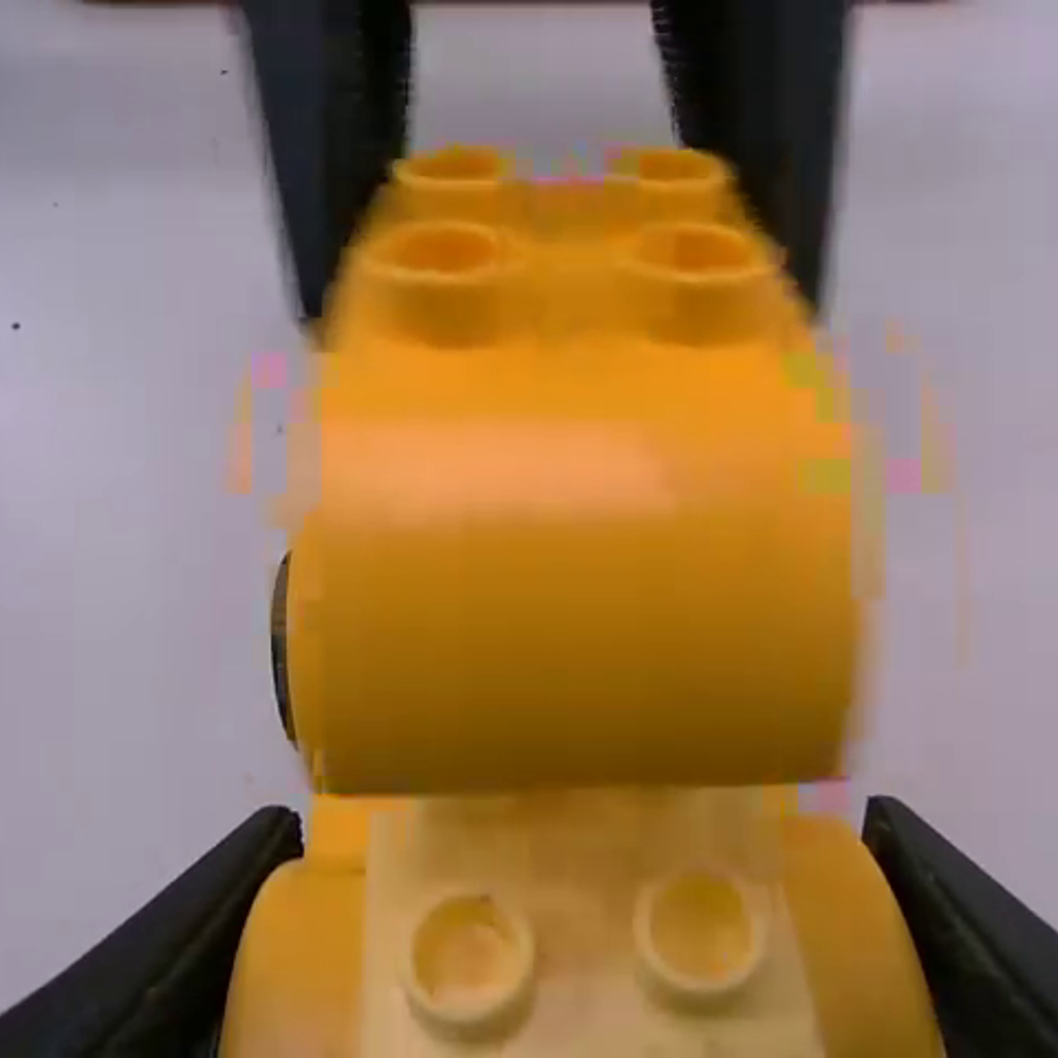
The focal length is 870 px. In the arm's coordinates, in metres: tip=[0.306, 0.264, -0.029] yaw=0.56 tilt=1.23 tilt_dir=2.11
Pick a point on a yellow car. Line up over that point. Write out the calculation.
Yellow car: at (591, 847)
Where the gripper would land: (577, 856)
Gap right in the image ≈ 0.000 m
Gap up in the image ≈ -0.013 m
Image right, in the arm's axes = (cos(yaw), sin(yaw)) = (cos(0.56), sin(0.56)) = (0.847, 0.531)
Image up, in the arm's axes = (-sin(yaw), cos(yaw)) = (-0.531, 0.847)
Move = gap right × image right + gap up × image up = 0.000 × (0.847, 0.531) + (-0.013) × (-0.531, 0.847) = (0.007, -0.011) m
Target = tip + move = (0.306, 0.264) + (0.007, -0.011) = (0.313, 0.253) m
Distance to move = √(0.007² + (-0.011)²) = 0.013 m
Lined up before the move (within 0.02 m)? 0.013 < 0.02, so yes
